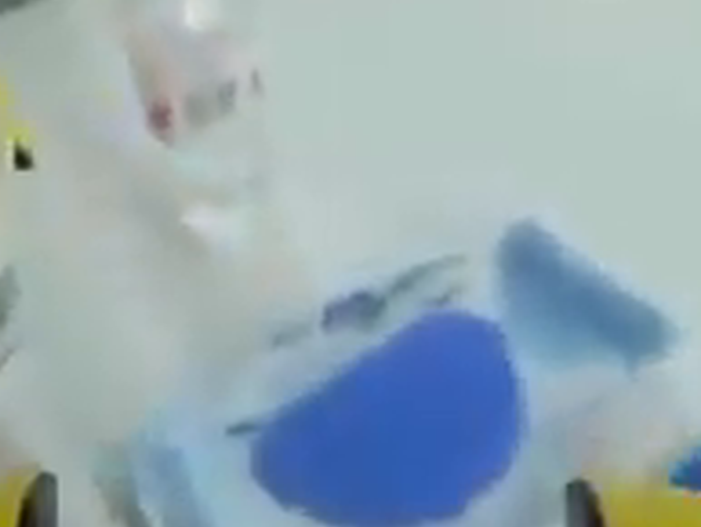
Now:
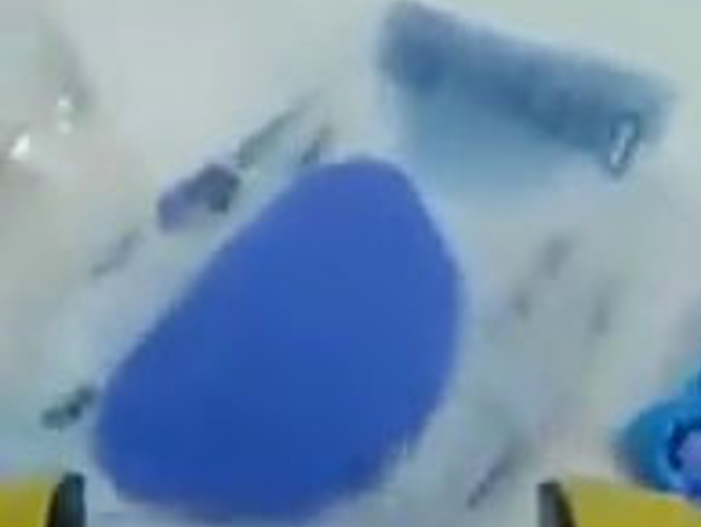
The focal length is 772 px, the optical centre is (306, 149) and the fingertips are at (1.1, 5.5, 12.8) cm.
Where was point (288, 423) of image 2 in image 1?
[392, 472]
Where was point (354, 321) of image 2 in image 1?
[453, 419]
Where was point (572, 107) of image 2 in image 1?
[620, 323]
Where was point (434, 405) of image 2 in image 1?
[494, 482]
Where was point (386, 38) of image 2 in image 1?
[510, 238]
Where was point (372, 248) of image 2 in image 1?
[470, 377]
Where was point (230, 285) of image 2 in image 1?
[369, 376]
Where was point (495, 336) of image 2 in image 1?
[541, 451]
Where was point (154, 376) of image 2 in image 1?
[305, 423]
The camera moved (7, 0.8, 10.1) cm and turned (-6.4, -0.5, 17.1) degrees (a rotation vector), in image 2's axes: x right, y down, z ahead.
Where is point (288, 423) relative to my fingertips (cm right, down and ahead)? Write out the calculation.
Match in image 1: (392, 472)
Lens distortion: too large to triangulate
Depth ≈ 17.5 cm
Right of the camera ≈ -0.4 cm
Down from the camera ≈ 6.5 cm
Offset = (right, down, depth) - fingertips = (-0.4, 6.5, 17.5) - (1.1, 5.5, 12.8) = (-1.5, 1.0, 4.7) cm
Would closing now pinch that exact spot? no
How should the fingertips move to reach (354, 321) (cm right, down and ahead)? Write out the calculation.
Match in image 1: (453, 419)
Lens distortion: too large to triangulate
Depth ≈ 18.6 cm
Right of the camera = (x - centre x) · depth / focal length = (354 - 306) · 18.6 / 772 = 1.2 cm
Down from the camera = (y - centre y) · depth / focal length = (321 - 149) · 18.6 / 772 = 4.1 cm
Offset = (right, down, depth) - fingertips = (1.2, 4.1, 18.6) - (1.1, 5.5, 12.8) = (0.1, -1.4, 5.8) cm
Would closing now pinch that exact spot? no
